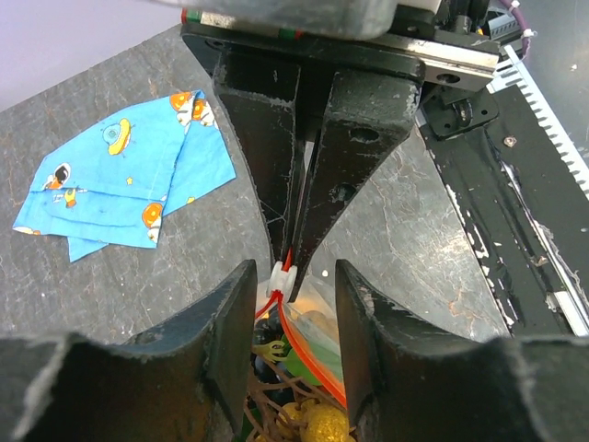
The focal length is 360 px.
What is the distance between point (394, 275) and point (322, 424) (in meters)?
0.205

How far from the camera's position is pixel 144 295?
0.446 metres

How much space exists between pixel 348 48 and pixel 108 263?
0.485 meters

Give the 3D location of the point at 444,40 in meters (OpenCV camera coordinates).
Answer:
(0.036, -0.045, 0.088)

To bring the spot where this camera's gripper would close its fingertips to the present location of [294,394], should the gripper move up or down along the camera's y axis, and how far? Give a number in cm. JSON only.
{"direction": "down", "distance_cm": 7.3}

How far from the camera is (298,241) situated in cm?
14.3

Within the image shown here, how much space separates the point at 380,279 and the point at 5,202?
0.596 m

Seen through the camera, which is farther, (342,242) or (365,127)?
(342,242)

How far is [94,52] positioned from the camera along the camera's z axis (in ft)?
2.011

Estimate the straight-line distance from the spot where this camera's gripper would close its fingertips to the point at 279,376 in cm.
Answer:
7.0

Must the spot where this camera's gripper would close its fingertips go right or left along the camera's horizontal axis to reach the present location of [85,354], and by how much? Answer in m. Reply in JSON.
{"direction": "left", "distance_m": 0.019}

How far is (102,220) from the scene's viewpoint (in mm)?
493

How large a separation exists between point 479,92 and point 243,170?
28.8cm

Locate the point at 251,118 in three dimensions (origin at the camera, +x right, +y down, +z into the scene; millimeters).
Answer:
(-13, -27, 95)

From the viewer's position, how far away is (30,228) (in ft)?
1.744

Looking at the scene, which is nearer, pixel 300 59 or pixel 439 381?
pixel 439 381

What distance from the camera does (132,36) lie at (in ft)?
1.973

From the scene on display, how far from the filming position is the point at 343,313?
11.2 centimetres

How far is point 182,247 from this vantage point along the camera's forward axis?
17.76 inches

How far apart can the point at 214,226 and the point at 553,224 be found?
0.364 metres

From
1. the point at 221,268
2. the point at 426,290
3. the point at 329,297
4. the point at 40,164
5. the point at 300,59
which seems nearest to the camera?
the point at 300,59

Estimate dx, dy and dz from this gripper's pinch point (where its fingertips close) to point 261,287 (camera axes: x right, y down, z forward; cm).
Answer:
(-4.1, 5.6, 25.5)

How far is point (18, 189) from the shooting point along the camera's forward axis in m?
0.570

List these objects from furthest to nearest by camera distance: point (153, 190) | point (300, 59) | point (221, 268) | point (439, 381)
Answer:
point (153, 190), point (221, 268), point (300, 59), point (439, 381)

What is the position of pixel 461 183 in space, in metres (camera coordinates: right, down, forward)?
(0.170, -0.039, 0.377)

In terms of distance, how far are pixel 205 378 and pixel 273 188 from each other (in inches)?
2.83

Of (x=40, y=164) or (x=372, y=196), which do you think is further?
(x=40, y=164)
